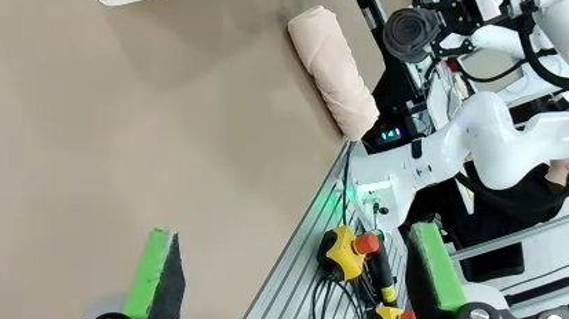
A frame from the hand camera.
Work out how long the cream-pink towel roll is. [inches] Answer in a sentence.

Taking its longest dimension, the cream-pink towel roll measures about 8.5 inches.

Would you mind estimating how wide the cream-pink towel roll is? [inches] Answer in a sentence.

The physical width of the cream-pink towel roll comes out to 2.7 inches.

I want to know how far the cream-pink towel roll is from the camera. [inches] Answer in a sentence.

The estimated depth of the cream-pink towel roll from the camera is 29.3 inches.

